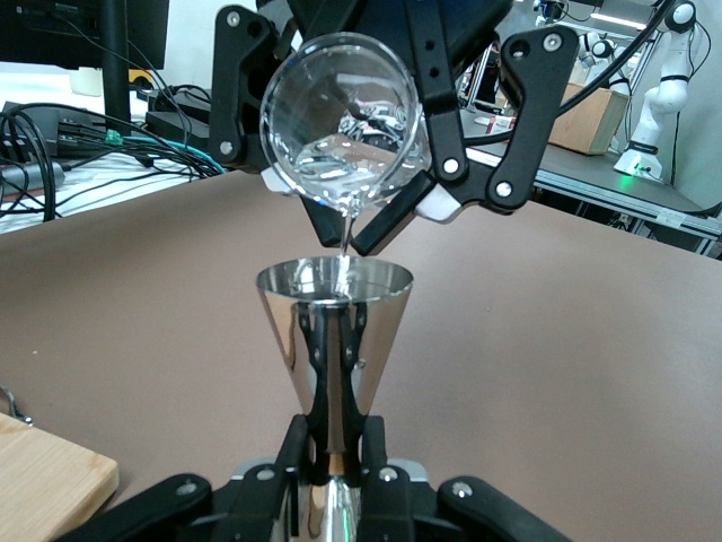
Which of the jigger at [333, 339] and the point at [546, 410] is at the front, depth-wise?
jigger at [333, 339]
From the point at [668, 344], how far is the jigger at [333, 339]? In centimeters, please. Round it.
59
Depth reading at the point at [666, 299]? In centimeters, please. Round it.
70
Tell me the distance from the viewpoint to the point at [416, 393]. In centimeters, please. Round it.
37
